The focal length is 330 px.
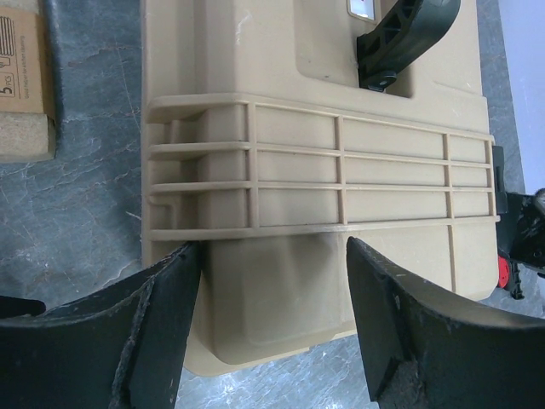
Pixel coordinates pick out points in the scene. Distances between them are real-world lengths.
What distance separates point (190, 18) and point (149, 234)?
9.9 centimetres

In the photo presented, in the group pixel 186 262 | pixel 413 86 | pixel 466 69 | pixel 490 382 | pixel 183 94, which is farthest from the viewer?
pixel 466 69

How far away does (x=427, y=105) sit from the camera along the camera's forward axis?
19.8 centimetres

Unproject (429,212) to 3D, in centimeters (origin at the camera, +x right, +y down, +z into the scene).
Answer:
(8.8, 0.4, 19.4)

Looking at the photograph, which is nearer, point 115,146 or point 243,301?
point 243,301

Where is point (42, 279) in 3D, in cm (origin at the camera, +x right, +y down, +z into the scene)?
(-19.8, 6.3, 27.8)

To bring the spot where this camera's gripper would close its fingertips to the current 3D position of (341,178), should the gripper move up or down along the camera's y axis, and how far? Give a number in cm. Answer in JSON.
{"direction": "up", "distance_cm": 3.2}

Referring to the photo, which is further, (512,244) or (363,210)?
(512,244)

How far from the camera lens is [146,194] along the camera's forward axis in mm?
145

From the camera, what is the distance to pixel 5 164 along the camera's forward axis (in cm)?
27.0

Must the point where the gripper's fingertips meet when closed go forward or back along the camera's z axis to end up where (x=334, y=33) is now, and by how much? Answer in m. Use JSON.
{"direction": "forward", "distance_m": 0.037}

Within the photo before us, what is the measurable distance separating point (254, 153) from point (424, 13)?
4.02 inches

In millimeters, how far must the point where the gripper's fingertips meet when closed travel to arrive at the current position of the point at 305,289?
23

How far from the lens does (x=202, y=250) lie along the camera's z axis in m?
0.14

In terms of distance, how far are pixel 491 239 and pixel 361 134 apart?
0.13 meters

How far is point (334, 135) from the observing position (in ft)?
0.53

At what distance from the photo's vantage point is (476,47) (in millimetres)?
231

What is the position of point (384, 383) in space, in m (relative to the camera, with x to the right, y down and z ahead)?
(0.032, 0.053, 0.099)

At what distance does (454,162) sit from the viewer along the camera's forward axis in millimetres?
205

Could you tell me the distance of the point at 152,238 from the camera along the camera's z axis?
0.14 m

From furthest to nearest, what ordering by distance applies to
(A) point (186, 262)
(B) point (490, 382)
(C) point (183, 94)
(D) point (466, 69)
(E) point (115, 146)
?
(E) point (115, 146) > (D) point (466, 69) > (C) point (183, 94) > (A) point (186, 262) > (B) point (490, 382)

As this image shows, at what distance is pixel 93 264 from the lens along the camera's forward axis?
0.30 metres

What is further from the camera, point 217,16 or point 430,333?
point 217,16

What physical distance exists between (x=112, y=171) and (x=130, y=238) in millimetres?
64

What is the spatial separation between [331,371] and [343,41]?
1.246 feet

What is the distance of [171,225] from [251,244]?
38mm

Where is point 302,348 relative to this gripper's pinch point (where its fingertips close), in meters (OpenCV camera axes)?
(0.013, 0.045, 0.002)
